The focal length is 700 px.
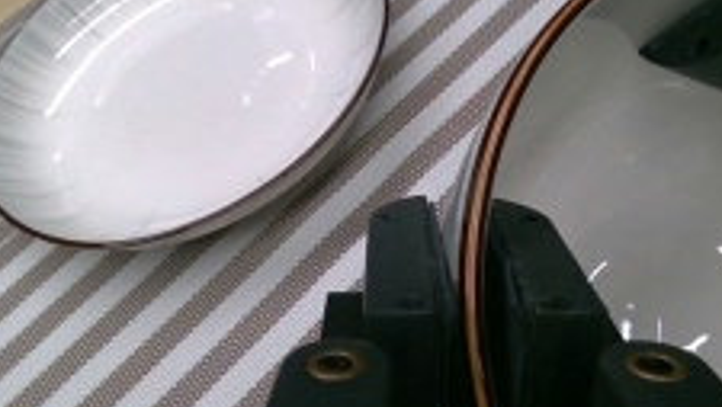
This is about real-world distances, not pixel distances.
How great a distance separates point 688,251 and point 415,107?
0.14 metres

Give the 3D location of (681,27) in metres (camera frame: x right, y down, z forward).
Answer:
(0.046, -0.026, 0.099)

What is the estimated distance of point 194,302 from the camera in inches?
10.13

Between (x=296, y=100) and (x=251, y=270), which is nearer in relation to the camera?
(x=251, y=270)

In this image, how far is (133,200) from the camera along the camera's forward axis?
282mm

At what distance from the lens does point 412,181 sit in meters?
0.26

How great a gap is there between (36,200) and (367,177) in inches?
5.21

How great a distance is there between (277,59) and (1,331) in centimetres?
15.6

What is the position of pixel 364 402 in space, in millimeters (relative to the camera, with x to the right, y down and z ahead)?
(0, 19, 65)

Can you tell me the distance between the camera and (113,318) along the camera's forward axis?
26.3cm

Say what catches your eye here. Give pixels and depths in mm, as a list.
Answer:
- plate [181, 72]: 318 mm

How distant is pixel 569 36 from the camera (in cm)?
9.8

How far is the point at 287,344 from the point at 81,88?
0.17 meters

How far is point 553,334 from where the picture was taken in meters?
0.07

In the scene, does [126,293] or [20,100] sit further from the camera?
[20,100]

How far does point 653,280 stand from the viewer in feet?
0.50

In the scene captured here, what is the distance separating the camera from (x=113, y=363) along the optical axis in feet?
0.83

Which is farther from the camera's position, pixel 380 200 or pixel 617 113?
pixel 380 200
